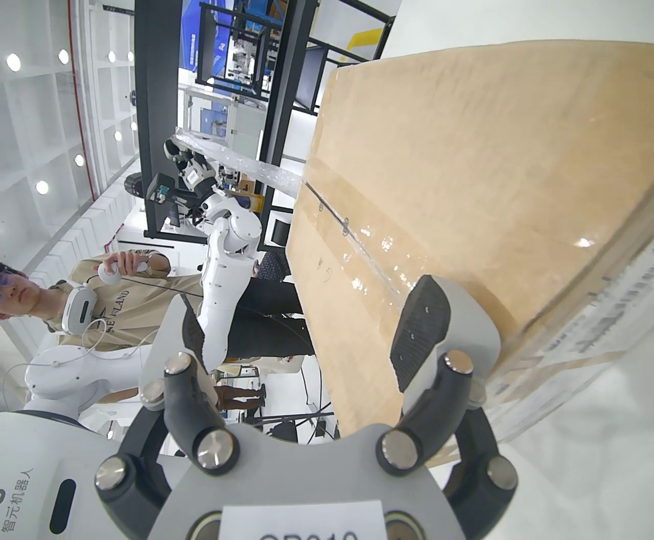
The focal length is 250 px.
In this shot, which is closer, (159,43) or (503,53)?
(503,53)

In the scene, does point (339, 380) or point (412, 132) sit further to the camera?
point (339, 380)

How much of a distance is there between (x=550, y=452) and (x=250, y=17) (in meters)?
1.973

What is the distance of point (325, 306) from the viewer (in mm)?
236

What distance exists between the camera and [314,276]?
0.868ft

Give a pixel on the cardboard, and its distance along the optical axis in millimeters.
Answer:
(460,153), 110 millimeters

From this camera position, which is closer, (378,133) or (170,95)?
(378,133)

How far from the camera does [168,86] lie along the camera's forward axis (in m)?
0.668

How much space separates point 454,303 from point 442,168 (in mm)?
75

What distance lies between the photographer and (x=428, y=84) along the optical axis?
0.128 meters

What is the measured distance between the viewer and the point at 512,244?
8.7cm

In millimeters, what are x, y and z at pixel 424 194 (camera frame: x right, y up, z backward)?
(59, 44, -130)

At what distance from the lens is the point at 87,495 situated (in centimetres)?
33.4

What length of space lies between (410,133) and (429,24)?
36.6 cm

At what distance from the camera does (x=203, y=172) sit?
0.527 m

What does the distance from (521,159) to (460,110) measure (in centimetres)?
4.4

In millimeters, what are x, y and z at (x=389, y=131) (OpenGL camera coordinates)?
(50, 98, -160)

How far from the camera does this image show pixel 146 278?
2.984ft
